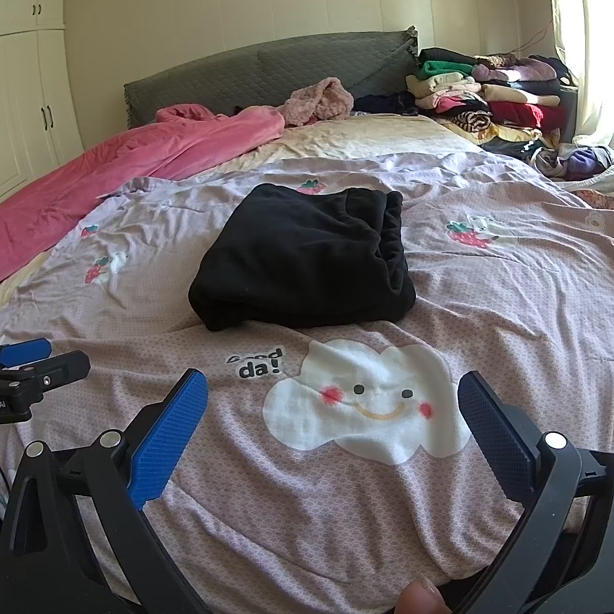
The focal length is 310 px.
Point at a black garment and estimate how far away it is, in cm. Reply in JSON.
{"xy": [294, 260], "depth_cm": 25.4}
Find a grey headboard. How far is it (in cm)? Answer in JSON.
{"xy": [373, 63], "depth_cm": 165.9}
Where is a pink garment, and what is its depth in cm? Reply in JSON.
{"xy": [187, 140], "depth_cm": 91.1}
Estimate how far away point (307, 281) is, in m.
0.247
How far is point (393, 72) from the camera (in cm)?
168.7
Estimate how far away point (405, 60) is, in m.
1.644
